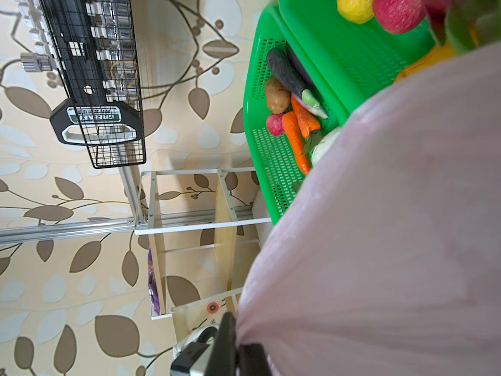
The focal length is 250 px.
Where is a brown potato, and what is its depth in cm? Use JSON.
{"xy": [277, 92], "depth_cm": 49.8}
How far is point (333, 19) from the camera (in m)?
0.340
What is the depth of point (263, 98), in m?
0.592
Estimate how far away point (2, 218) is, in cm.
75.9
